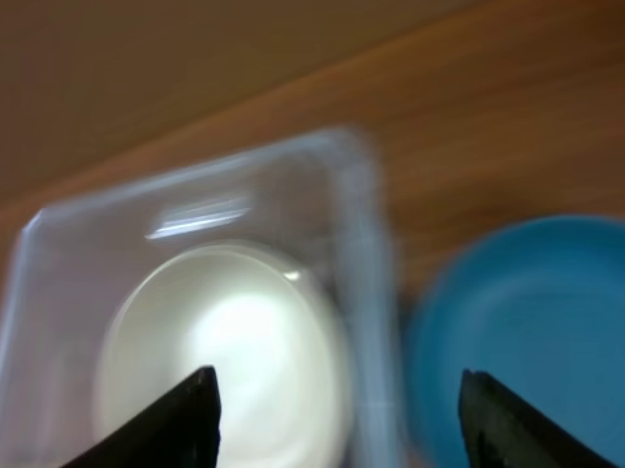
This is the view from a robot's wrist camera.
Q1. Left or right: which direction should I push the blue bowl at pixel column 583, row 307 to close its gap with the photo's centre line?
A1. left

Q2. To look directly at the blue bowl at pixel column 583, row 307, should a person sharing the camera's viewpoint turn left or right?
A2. right

